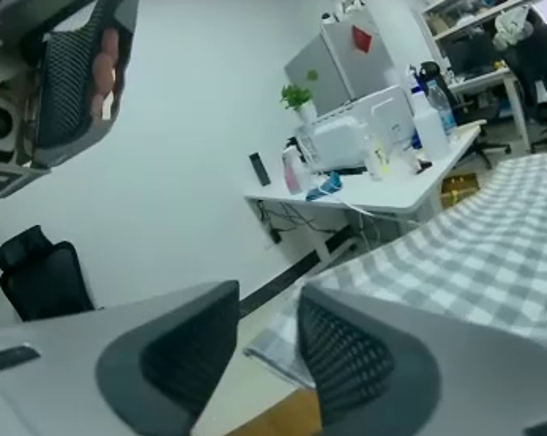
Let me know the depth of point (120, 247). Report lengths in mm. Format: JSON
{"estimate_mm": 1263}
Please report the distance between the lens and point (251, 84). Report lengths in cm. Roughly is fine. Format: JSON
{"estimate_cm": 147}
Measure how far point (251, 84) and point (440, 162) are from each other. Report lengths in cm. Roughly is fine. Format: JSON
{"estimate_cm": 134}
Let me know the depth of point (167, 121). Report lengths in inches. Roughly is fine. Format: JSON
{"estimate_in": 51}
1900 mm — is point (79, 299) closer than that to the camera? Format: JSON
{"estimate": true}
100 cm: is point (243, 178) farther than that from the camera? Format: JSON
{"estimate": true}
